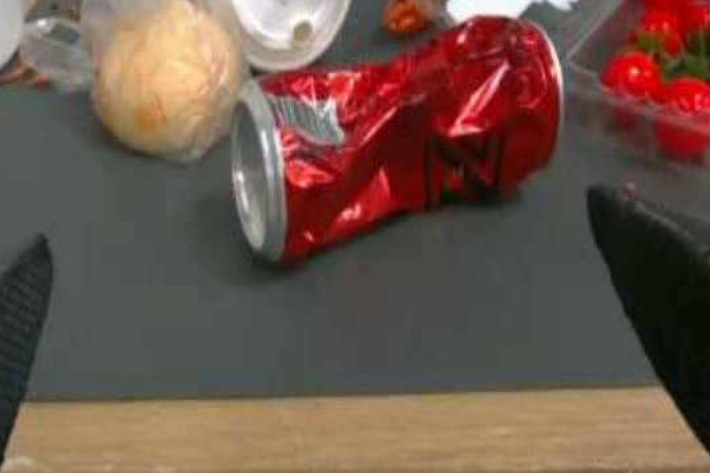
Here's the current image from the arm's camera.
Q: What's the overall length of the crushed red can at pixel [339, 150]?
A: 14.0 centimeters.
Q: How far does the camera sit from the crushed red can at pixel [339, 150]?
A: 25.2 centimeters.
